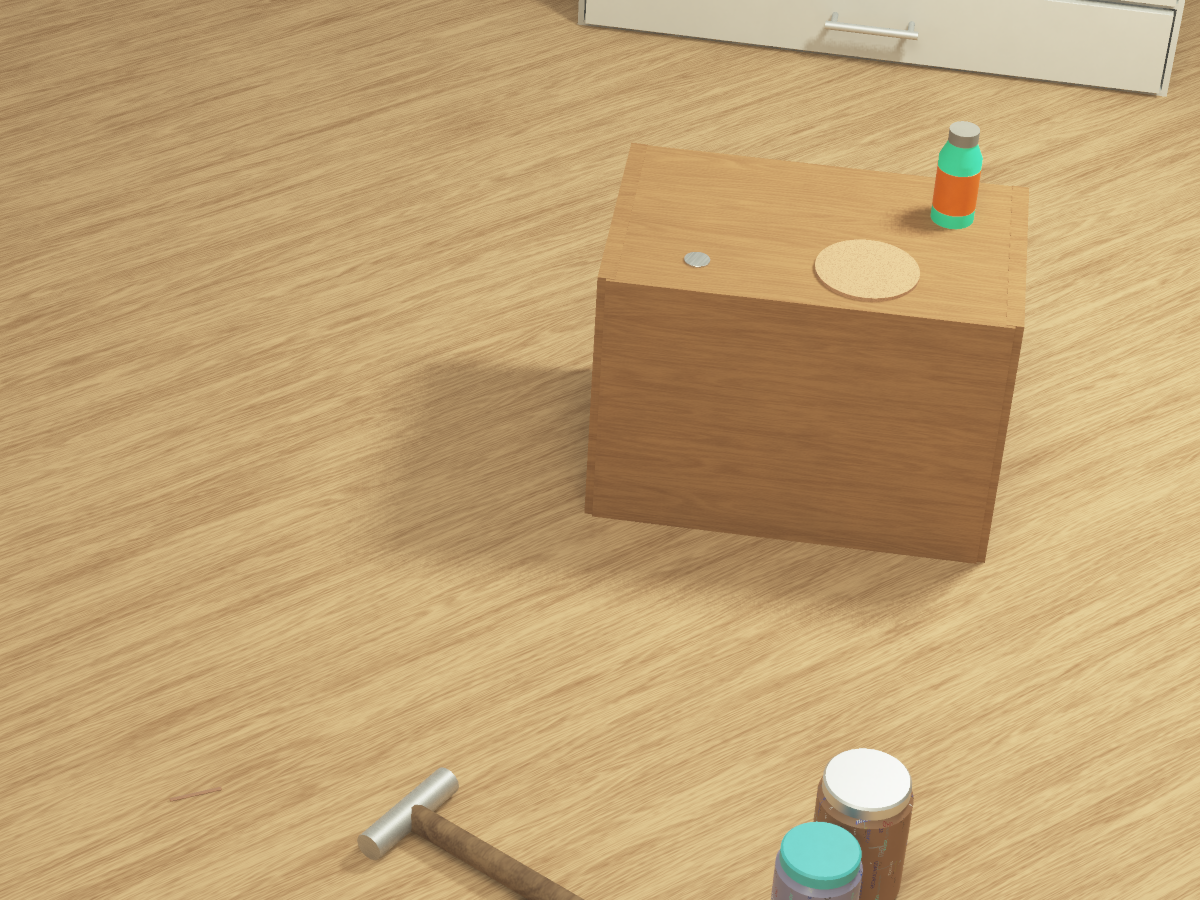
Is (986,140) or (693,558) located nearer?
(693,558)

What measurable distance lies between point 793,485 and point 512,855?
0.535m

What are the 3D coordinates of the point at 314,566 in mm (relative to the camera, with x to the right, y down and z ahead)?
(-284, 116, 2821)

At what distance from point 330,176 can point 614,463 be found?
2.363ft

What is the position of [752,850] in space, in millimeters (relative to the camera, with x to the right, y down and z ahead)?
(136, 358, 2537)

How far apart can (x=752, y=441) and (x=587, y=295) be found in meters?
0.467

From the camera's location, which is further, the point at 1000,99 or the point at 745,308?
the point at 1000,99

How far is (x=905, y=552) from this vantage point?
287.6cm

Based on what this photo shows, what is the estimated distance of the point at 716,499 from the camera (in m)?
2.868

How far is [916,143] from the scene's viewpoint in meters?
3.520

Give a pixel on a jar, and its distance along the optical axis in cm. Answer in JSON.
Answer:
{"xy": [817, 864], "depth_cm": 235.8}

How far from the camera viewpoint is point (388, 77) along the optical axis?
3588 mm

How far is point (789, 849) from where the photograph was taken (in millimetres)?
2370

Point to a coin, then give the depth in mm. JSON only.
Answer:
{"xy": [697, 259], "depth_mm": 2760}

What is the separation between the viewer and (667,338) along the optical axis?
2.758 metres

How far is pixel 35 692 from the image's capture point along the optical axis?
2657 millimetres

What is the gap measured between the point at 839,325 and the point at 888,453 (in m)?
0.159

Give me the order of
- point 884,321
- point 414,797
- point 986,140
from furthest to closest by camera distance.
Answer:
point 986,140 > point 884,321 > point 414,797

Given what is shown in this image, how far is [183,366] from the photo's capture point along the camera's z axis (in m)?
3.077
